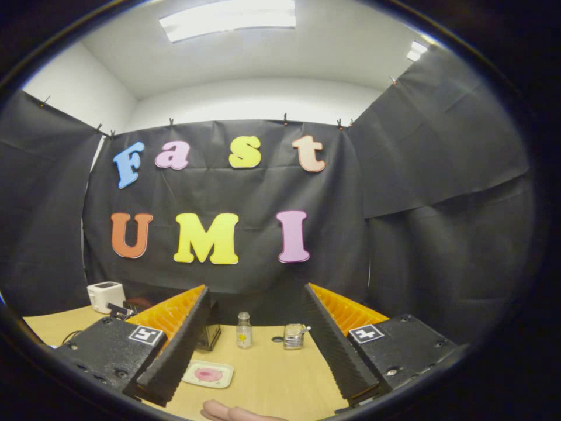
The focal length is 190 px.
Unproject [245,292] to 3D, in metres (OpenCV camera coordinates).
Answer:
(-0.159, 0.457, 0.832)

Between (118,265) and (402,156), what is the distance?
64.62 inches

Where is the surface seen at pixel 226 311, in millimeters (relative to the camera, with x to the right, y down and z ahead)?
(-255, 578, 794)

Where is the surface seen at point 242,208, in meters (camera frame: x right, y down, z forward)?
(-0.195, -0.012, 0.949)

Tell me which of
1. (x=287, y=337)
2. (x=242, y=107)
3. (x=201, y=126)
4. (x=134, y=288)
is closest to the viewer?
(x=287, y=337)

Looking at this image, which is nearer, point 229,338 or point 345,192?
point 229,338

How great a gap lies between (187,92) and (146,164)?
125.0 cm

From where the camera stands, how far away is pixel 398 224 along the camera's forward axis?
0.731 metres

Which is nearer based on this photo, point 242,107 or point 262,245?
point 262,245

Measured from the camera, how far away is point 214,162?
0.997m

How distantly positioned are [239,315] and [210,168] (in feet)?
2.808

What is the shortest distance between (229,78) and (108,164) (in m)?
1.612

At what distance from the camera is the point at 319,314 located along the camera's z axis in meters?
0.104

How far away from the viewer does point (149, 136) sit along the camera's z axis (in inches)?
38.03

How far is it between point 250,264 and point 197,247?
28.8 centimetres

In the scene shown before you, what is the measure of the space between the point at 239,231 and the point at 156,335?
2.869ft

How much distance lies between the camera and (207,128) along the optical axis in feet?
3.416

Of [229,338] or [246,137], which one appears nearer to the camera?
[229,338]

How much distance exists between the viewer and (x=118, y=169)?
2.895 feet

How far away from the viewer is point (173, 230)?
33.87 inches

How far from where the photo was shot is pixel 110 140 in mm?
911

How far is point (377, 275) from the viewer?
2.616 ft

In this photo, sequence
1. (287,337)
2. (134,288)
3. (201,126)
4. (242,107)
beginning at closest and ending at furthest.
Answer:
1. (287,337)
2. (134,288)
3. (201,126)
4. (242,107)
